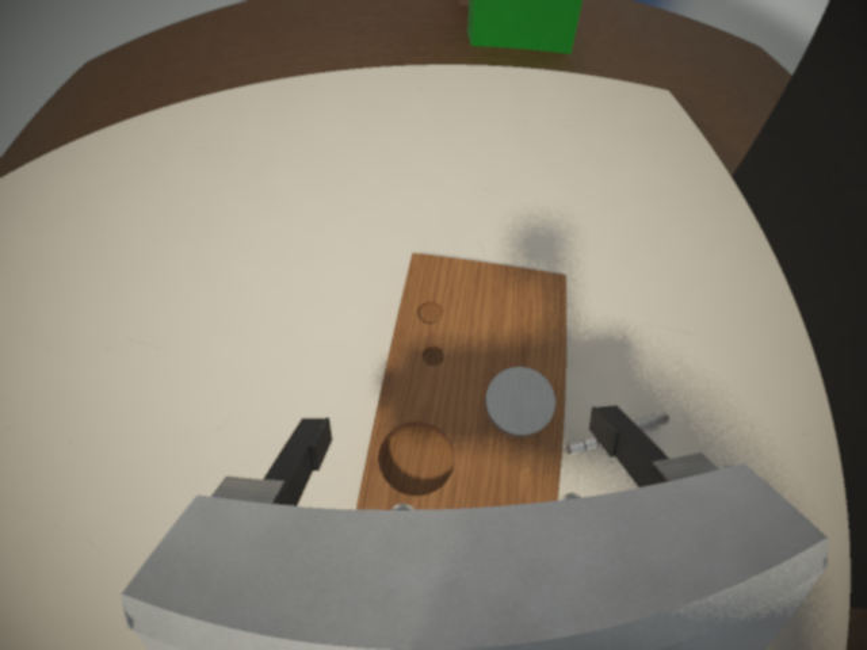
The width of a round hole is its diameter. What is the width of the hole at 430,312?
1.4cm
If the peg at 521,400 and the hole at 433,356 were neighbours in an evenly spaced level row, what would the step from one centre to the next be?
5.1cm
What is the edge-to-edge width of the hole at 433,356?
1.2cm
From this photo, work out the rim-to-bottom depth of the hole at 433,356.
0.5cm
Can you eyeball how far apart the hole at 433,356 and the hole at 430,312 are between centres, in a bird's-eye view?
2.6cm
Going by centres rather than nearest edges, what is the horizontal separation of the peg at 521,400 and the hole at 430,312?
6.9cm
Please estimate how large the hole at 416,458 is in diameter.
3.7cm
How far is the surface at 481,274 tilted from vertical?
90°
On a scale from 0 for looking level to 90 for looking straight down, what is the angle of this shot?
63°
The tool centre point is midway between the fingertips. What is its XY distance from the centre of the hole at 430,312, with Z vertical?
7.6cm
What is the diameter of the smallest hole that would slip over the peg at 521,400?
3.5cm
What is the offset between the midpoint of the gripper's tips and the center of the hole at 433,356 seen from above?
5.0cm
